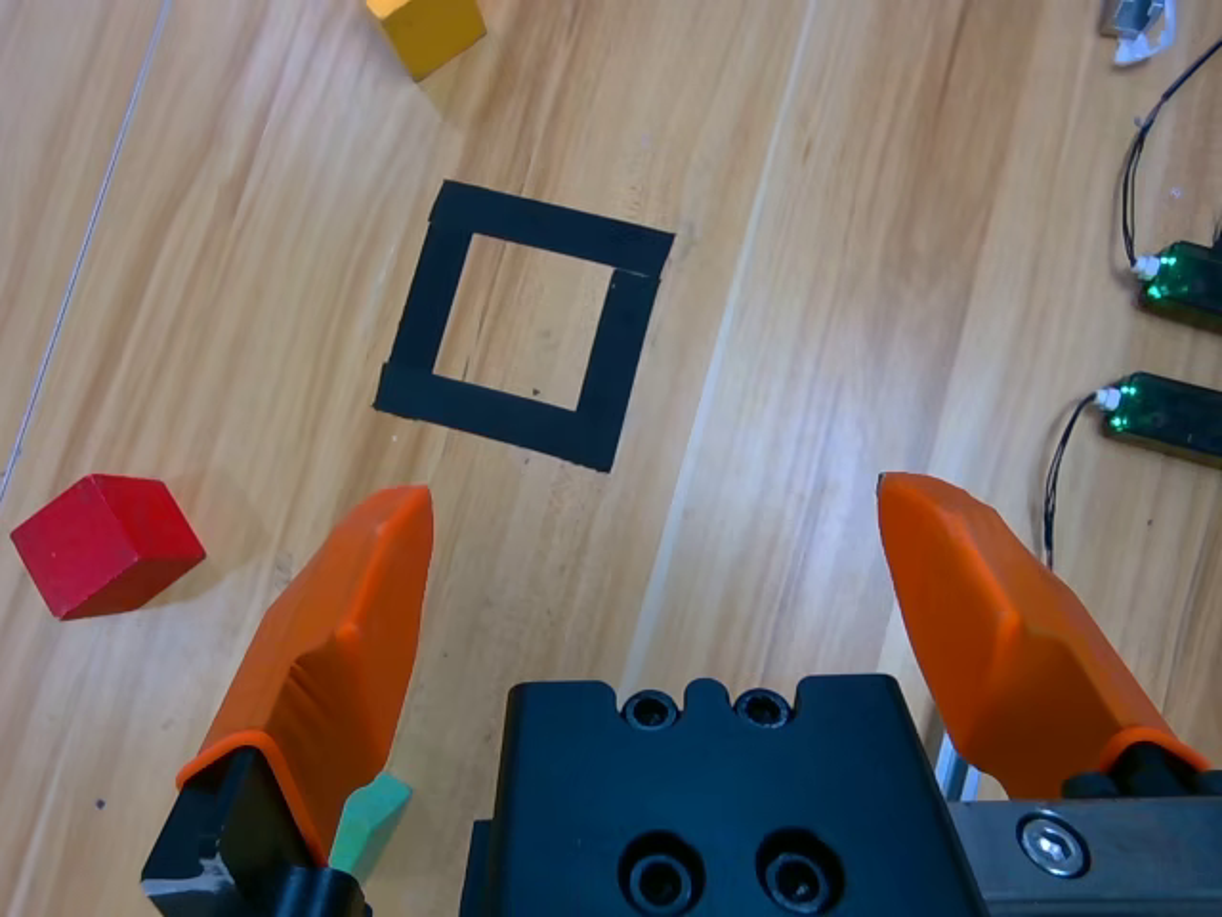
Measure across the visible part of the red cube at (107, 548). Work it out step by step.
True size ≈ 5.5 cm
Edges: (71, 487), (141, 604)
Size in the image = √((141 - 71)² + (604 - 487)²) = 136 px
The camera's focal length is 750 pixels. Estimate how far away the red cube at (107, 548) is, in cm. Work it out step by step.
Distance from the camera = focal length × true size / size in the image = 750 × 5.5 / 136 = 30.3 cm
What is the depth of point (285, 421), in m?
0.32
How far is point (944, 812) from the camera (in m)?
0.07
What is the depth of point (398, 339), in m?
0.32
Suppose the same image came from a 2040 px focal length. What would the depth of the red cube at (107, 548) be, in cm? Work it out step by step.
Distance from the camera = focal length × true size / size in the image = 2040 × 5.5 / 136 = 82.5 cm
